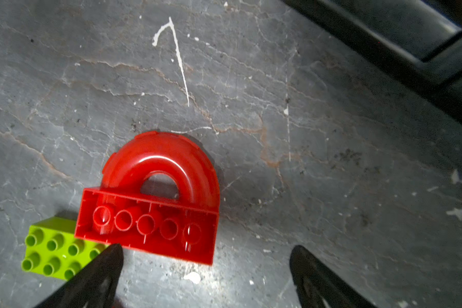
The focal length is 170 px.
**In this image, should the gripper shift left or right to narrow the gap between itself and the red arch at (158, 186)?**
left

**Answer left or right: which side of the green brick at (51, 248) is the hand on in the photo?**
right

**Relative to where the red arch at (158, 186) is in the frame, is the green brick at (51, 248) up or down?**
down

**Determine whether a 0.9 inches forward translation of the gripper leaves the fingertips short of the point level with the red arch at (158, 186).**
yes

